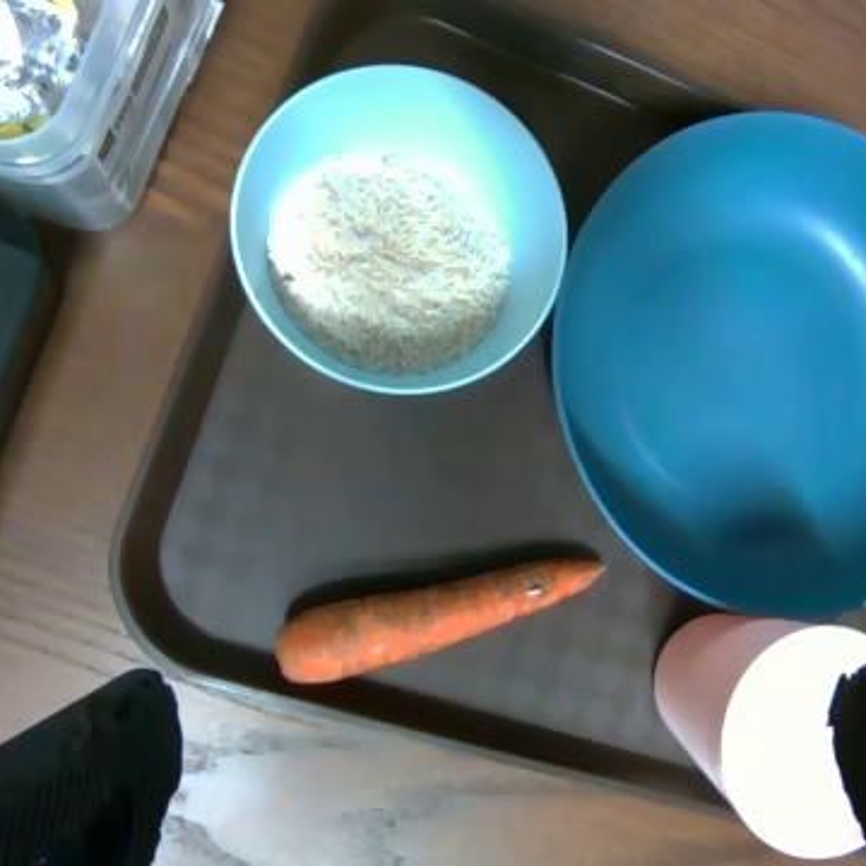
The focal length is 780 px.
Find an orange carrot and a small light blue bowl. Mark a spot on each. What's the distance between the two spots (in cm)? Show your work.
Orange carrot: at (359, 636), depth ≈ 28.5 cm
Small light blue bowl: at (381, 109), depth ≈ 29.5 cm
Gap across the image ≈ 19.7 cm
Depth gap = 29.5 - 28.5 = 1.0 cm
Distance = √(gap across the image² + depth gap²) = √(19.7² + 1.0²) = 19.7 cm
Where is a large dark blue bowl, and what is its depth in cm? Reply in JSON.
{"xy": [780, 347], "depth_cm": 35.6}
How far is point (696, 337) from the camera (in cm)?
34.8
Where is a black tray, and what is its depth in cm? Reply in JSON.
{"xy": [299, 506], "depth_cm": 31.0}
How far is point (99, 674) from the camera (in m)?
0.295
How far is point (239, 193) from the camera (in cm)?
27.1
